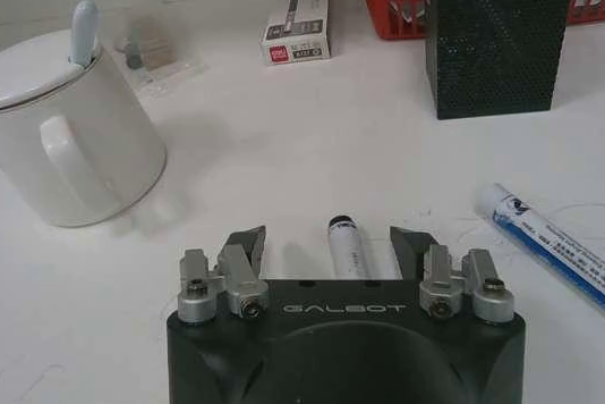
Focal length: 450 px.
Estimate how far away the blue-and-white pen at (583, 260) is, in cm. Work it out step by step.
Physical size: about 1.6 cm
Endpoints: (569, 279), (591, 251)
Size in pixels = sqrt((591 - 569)^2 + (279 - 251)^2) = 36 px
Depth = focal length * physical size / size in pixels = 450 * 1.6 / 36 = 20.0 cm
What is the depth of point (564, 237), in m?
0.198
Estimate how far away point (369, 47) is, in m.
0.385
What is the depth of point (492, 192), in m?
0.228
